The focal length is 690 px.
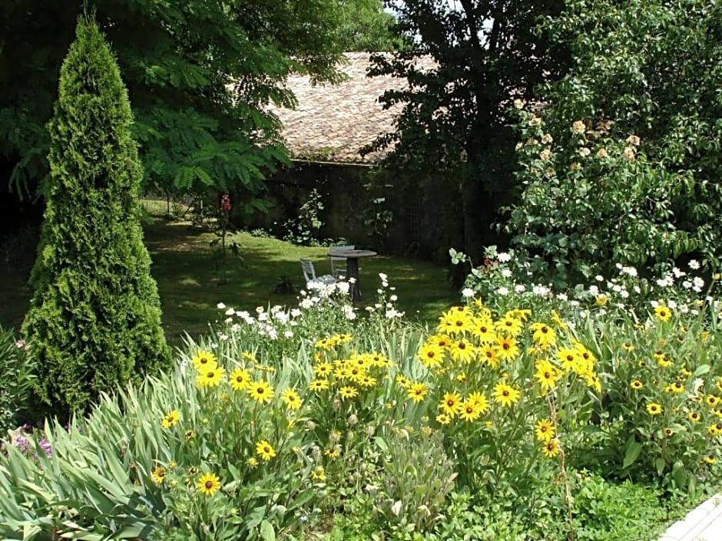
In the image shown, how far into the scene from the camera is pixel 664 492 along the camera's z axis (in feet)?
12.0

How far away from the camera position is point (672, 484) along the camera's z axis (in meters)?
3.59

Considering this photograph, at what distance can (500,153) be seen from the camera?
929cm

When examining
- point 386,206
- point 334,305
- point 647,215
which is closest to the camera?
point 334,305

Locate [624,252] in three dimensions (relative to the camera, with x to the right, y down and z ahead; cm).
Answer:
(228, -15, 601)

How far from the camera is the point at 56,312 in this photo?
4.47 m

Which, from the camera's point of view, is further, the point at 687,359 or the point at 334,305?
the point at 334,305

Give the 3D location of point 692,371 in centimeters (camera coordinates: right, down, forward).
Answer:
(182, 56, 380)

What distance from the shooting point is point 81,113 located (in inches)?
179

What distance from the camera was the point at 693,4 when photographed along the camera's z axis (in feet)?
22.2

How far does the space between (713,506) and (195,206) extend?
13.1 metres

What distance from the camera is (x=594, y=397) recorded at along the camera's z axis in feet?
12.8

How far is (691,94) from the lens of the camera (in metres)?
6.78

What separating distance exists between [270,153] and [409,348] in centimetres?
405

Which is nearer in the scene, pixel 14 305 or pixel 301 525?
pixel 301 525

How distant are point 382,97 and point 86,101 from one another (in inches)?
248

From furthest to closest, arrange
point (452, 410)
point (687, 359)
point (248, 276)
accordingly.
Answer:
point (248, 276), point (687, 359), point (452, 410)

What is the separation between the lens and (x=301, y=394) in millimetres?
3543

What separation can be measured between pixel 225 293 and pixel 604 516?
8681mm

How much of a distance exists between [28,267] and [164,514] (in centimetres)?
1025

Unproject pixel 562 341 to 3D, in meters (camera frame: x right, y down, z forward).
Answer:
(1.33, 0.46, 4.57)

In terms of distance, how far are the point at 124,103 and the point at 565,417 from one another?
3.46m

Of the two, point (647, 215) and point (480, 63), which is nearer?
point (647, 215)
